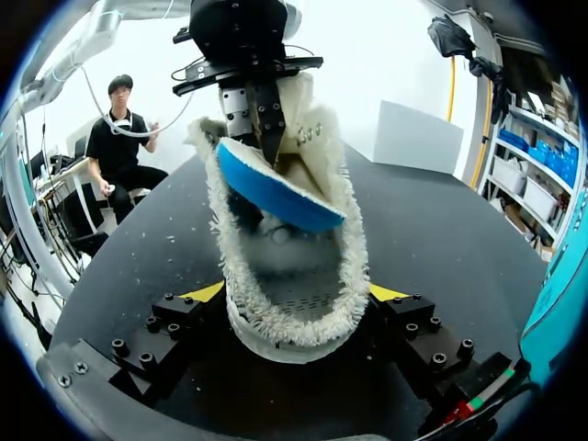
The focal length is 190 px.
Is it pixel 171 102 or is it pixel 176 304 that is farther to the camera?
pixel 171 102

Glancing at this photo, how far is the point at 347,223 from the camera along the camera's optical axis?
0.095 metres

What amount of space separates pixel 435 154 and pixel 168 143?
5.720 ft

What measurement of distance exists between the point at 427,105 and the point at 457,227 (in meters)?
1.827

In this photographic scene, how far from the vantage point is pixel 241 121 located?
0.466 ft

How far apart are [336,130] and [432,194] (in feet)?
0.876

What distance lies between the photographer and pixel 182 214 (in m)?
0.190

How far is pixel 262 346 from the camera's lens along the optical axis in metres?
0.074

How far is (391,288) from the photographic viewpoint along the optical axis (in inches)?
4.84

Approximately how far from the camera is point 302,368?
3.07 inches

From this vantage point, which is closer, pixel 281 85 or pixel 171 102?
pixel 281 85

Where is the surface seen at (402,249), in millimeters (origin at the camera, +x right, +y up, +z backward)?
(100, -29, -160)

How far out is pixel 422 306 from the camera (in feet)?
0.217

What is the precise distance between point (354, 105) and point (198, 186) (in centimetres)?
149.3

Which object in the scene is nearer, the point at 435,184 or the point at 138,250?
the point at 138,250

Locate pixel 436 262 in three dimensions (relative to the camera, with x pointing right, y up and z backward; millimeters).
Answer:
(133, -41, -143)

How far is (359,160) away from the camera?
389 mm

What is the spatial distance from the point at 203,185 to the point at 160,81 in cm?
157.3

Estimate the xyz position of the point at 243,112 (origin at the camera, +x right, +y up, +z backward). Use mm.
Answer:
(-43, 88, -140)

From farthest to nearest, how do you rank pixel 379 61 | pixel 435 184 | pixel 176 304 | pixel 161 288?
pixel 379 61 → pixel 435 184 → pixel 161 288 → pixel 176 304

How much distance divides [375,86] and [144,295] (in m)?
1.757

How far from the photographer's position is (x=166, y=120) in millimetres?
1165

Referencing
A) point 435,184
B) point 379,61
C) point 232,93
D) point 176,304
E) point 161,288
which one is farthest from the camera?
point 379,61
